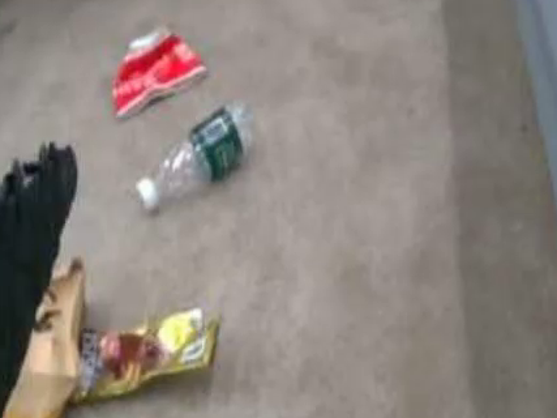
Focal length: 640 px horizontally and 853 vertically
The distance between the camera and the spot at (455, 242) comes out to 30 in.
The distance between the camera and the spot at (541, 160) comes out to 32 in.
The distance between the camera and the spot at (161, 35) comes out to 44 in.
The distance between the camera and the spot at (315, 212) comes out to 33 in.
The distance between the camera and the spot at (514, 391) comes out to 24 in.
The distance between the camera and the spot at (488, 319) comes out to 26 in.
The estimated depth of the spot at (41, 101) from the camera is 47 in.
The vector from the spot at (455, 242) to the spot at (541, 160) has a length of 7 in.
